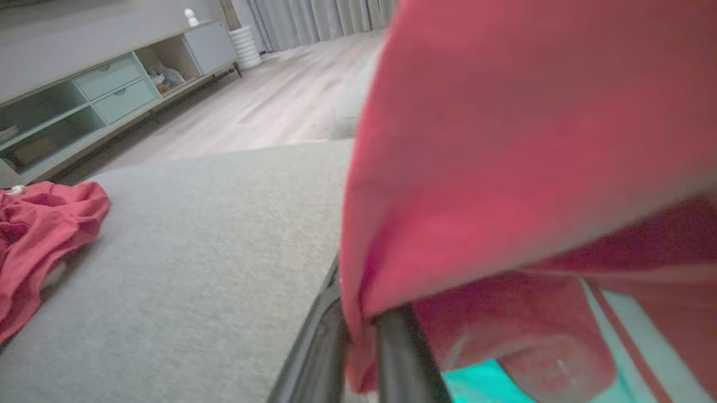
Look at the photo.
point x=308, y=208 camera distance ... 7.5 inches
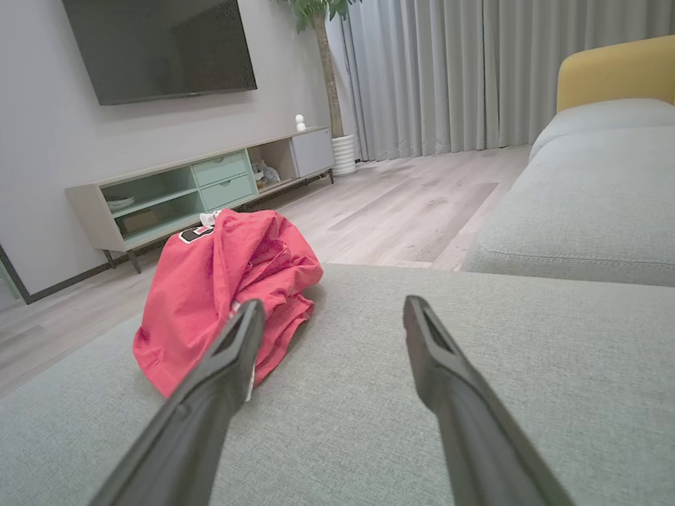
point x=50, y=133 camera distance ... 68.4 inches
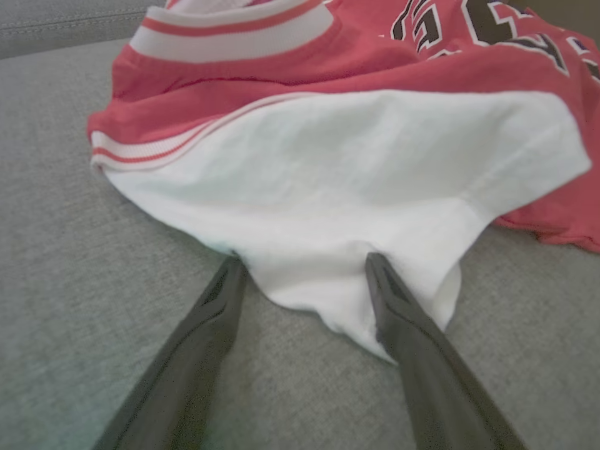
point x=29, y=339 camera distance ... 3.1 inches
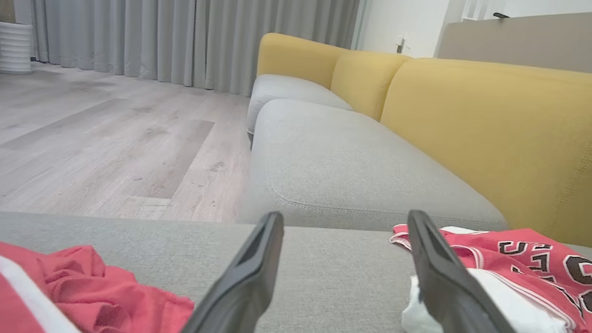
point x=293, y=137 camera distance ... 34.1 inches
